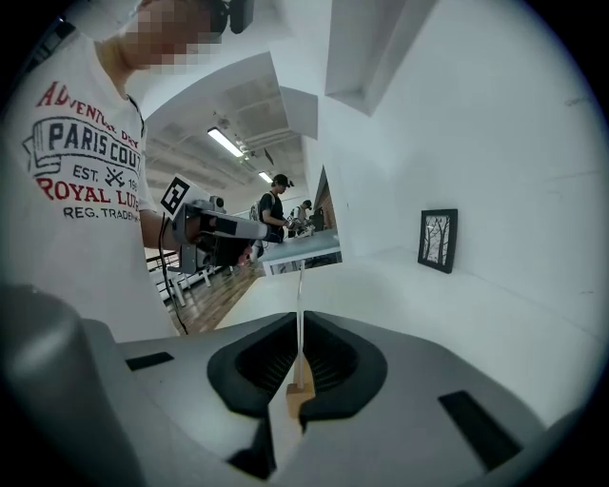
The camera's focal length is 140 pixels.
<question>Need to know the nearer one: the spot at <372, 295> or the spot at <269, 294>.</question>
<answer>The closer one is the spot at <372, 295>.</answer>
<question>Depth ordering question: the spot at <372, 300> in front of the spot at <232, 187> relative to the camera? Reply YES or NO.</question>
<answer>YES</answer>
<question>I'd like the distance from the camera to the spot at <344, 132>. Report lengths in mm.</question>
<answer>It's roughly 476mm from the lens.</answer>
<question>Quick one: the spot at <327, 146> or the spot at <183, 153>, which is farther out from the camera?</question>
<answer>That would be the spot at <183, 153>.</answer>
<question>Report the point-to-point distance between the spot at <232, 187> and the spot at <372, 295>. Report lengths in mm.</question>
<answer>I get 4791mm.</answer>
